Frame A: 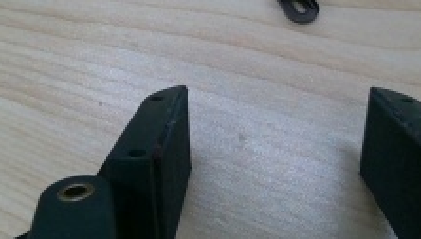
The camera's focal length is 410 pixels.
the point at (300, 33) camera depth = 130 millimeters
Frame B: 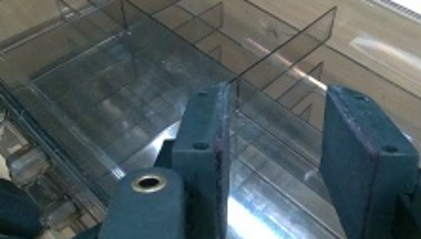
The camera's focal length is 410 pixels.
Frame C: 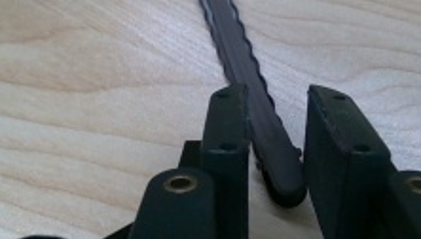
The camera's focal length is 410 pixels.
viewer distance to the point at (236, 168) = 74 millimeters
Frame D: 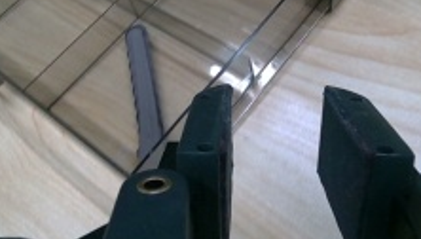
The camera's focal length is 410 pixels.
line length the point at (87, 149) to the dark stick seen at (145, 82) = 38 millimeters
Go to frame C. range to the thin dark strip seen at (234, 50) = 132 millimeters
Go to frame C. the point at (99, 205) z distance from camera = 124 millimeters
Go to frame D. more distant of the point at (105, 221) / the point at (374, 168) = The point at (105, 221)
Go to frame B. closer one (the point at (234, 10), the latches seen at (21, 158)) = The latches seen at (21, 158)
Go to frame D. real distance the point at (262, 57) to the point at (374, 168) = 123 millimeters
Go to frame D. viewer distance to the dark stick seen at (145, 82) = 186 millimeters
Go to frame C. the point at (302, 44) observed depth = 134 millimeters
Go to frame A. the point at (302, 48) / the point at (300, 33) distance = 6 millimeters
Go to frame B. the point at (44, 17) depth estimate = 235 millimeters
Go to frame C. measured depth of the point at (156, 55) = 138 millimeters
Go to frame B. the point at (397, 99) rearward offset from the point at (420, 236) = 112 millimeters
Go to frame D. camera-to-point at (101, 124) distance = 187 millimeters
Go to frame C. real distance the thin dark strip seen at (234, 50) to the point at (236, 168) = 65 millimeters
